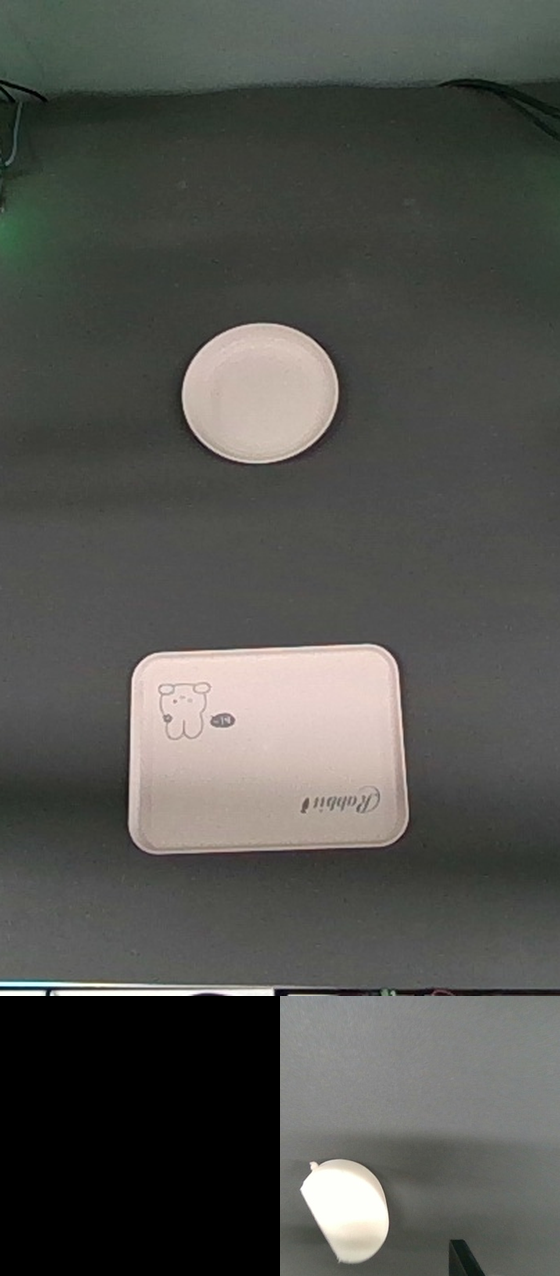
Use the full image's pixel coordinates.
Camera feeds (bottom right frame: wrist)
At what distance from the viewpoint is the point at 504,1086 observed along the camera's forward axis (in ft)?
0.709

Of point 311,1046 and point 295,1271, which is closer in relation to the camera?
point 311,1046

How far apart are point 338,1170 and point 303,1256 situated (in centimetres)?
7.4

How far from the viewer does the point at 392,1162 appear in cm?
21.3

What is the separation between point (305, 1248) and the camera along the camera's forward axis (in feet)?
0.703

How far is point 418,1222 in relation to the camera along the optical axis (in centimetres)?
22.3

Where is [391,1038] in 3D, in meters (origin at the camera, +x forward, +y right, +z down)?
(0.200, -0.018, -0.062)

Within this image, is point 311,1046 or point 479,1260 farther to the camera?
point 479,1260

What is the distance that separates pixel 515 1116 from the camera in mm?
221

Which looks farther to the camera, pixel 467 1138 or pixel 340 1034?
pixel 467 1138

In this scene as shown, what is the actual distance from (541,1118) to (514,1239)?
0.089 metres

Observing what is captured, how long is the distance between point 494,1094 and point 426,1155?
0.060 m

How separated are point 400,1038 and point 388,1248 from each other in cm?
14.5

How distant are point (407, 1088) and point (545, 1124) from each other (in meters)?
0.097

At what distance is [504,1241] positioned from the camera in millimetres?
236

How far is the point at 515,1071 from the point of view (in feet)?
0.707

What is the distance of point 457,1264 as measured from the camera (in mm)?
134

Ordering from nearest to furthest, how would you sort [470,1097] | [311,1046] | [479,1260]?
[311,1046]
[470,1097]
[479,1260]

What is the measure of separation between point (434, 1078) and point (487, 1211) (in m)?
0.101

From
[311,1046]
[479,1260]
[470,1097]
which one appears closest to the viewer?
[311,1046]

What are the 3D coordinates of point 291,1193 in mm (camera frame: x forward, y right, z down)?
(206, -89, 39)

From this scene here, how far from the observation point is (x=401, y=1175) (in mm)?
216

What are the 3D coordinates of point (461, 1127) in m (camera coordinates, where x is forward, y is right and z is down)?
(0.216, 0.027, -0.006)
